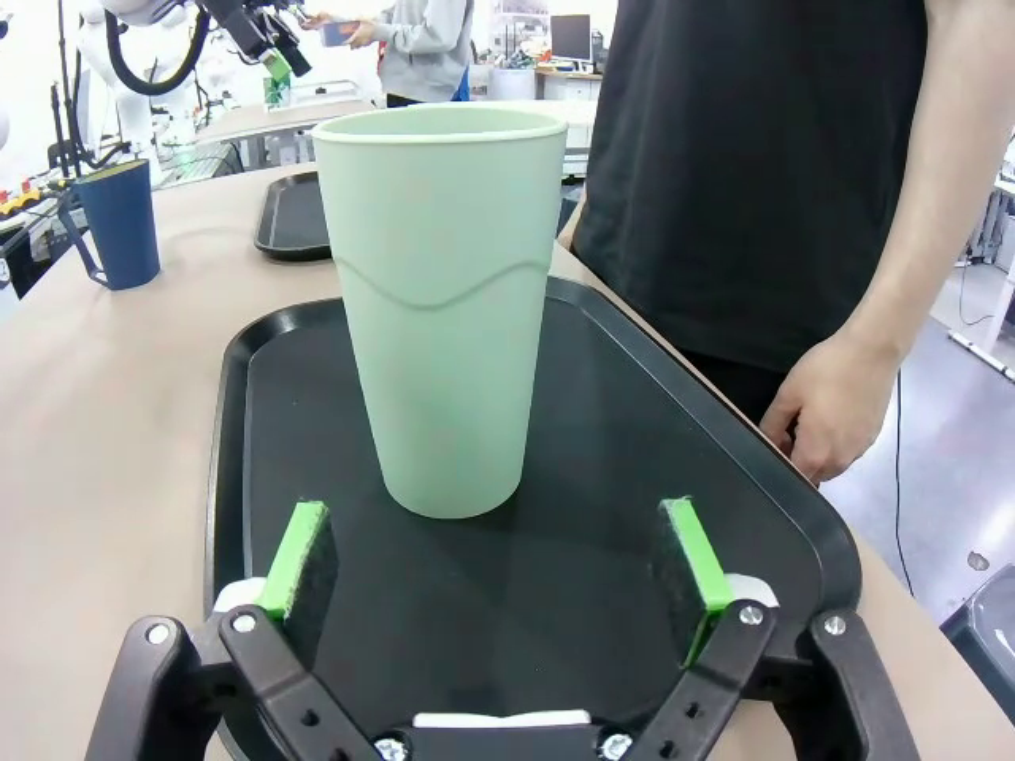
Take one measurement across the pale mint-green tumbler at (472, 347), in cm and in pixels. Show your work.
True size: about 17.5 cm
Edges: (435, 105), (497, 505)
Size in pixels = sqrt((497 - 435)^2 + (505 - 105)^2) = 405 px
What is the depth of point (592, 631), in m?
0.204
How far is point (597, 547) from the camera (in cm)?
23.9
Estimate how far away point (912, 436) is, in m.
1.609
